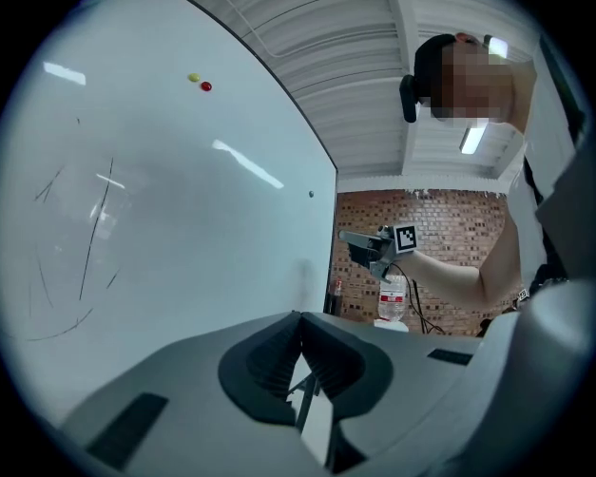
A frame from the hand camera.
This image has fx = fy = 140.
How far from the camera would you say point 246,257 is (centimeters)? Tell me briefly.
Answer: Roughly 25 centimeters.
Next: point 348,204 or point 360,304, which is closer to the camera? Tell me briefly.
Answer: Point 360,304.
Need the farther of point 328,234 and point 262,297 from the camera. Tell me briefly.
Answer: I think point 328,234.
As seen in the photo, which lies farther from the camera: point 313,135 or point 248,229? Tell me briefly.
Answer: Point 313,135.
